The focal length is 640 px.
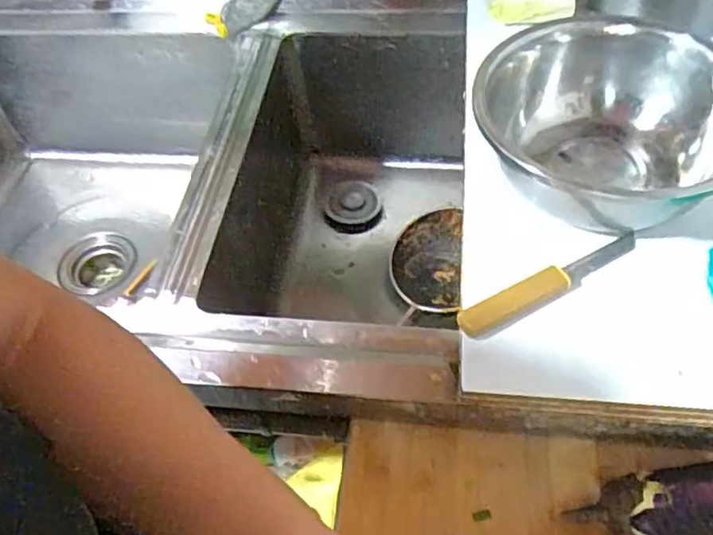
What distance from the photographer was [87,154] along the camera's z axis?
1058 millimetres

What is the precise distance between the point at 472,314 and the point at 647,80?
0.293 metres

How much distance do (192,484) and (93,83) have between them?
81.5 cm

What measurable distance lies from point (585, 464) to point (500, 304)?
0.474ft

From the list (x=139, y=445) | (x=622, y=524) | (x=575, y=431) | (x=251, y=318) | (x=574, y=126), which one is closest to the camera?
(x=139, y=445)

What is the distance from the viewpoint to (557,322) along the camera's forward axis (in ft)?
1.641

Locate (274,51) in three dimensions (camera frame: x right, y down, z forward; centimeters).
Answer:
(-11.0, -29.0, 85.5)

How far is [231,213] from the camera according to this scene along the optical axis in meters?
0.932

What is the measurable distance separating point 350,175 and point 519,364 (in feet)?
1.896

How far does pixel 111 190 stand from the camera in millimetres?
1015

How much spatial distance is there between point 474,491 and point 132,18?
811 mm

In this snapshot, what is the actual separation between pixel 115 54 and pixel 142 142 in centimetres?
15.0

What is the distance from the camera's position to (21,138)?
105.4 cm

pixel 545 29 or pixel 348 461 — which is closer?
pixel 348 461

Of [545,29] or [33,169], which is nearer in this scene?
[545,29]

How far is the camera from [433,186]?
36.98 inches

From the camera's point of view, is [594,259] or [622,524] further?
[594,259]

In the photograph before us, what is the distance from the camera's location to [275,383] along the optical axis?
1.699ft

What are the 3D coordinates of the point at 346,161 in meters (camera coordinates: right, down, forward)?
(-0.015, -0.165, 0.989)

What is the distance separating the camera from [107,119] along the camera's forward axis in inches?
40.00

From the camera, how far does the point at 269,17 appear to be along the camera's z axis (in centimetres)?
86.6

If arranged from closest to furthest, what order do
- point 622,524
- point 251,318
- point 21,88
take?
1. point 622,524
2. point 251,318
3. point 21,88

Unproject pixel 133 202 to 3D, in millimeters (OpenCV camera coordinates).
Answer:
(-351, -102, 1000)
